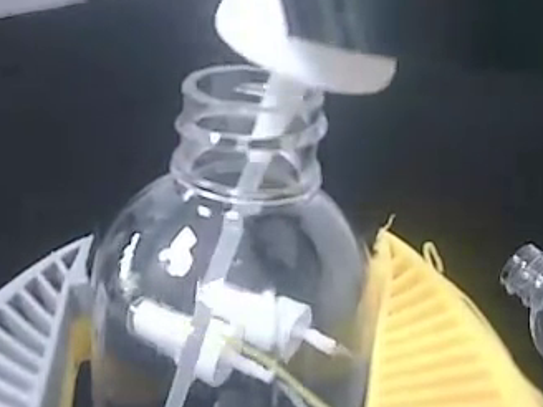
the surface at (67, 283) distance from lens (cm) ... 11.2
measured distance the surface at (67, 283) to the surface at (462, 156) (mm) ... 318
